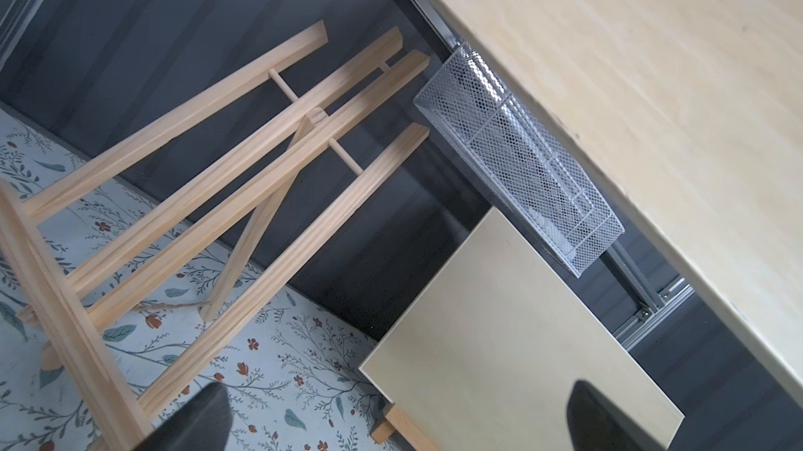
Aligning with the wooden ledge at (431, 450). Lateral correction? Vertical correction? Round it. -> 5cm right / 39cm down.
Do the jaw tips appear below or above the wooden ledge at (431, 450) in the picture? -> Above.
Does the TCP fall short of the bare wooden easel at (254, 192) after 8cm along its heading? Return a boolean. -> True
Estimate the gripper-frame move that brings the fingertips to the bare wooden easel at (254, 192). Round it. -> 11cm left / 3cm down / 18cm forward.
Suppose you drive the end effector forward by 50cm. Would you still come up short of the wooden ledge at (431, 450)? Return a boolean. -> False
